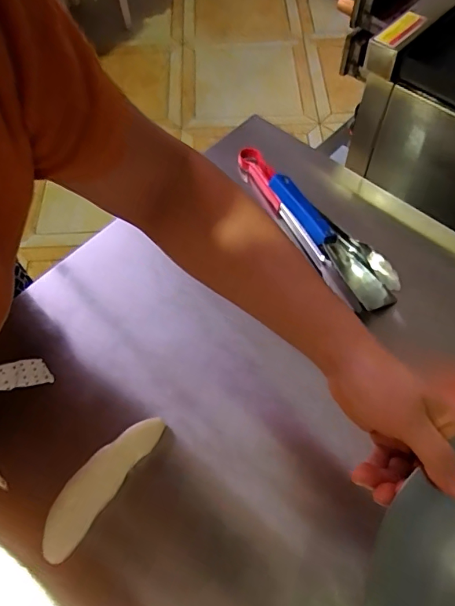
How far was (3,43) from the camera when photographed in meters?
0.217

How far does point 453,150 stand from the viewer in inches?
23.49

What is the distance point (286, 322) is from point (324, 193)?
0.456 metres

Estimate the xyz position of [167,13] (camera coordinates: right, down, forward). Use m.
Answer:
(-0.280, -1.345, 2.107)

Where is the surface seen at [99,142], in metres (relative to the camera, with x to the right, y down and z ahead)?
(-0.091, -0.115, 0.327)

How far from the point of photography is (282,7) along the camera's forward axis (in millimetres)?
2088

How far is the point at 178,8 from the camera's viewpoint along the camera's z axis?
7.028ft

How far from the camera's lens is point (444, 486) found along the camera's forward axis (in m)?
0.294

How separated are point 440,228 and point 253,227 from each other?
0.389 metres

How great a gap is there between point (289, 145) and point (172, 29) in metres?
1.746

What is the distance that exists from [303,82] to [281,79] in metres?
0.092

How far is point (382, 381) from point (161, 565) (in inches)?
24.73

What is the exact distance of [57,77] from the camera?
255mm

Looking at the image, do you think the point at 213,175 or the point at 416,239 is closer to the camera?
the point at 213,175

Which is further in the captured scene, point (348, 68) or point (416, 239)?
point (348, 68)

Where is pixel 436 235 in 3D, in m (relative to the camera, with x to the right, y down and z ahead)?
(0.305, -0.098, 0.665)

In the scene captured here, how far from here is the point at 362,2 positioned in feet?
2.496

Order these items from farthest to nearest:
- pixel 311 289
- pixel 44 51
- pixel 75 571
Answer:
pixel 75 571 > pixel 311 289 > pixel 44 51

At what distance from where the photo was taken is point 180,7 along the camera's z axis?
2134 mm

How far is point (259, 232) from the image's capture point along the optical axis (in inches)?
14.37

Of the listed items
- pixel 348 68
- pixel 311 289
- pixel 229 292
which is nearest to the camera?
pixel 311 289

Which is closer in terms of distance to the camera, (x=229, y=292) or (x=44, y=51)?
(x=44, y=51)

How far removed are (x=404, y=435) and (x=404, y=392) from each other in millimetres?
28
